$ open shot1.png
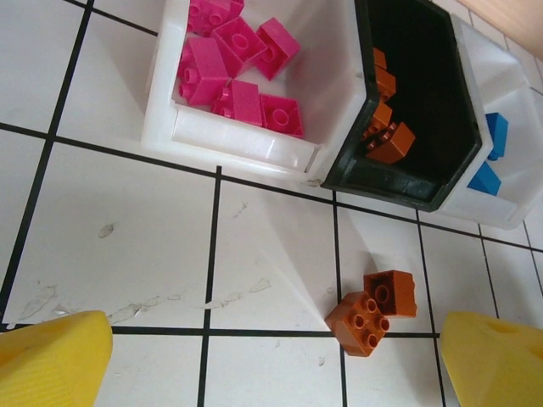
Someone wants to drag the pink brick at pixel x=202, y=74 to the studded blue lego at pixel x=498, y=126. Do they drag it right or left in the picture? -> Right
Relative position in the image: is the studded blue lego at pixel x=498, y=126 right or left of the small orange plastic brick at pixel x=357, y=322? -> Right
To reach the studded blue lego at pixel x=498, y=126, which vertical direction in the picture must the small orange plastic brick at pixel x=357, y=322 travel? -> Up
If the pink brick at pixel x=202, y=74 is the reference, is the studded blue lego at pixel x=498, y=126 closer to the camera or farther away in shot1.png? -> Farther
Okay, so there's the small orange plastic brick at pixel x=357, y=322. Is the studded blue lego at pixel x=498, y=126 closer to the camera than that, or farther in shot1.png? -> Farther
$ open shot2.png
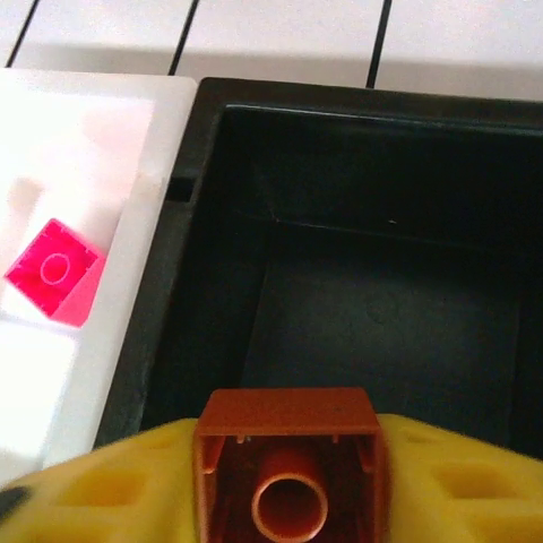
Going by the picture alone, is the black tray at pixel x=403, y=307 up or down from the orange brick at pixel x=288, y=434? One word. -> Up
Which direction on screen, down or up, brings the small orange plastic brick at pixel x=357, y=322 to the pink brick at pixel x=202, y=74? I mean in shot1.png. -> Up
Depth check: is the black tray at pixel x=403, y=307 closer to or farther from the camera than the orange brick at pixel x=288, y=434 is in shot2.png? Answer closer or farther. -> Farther
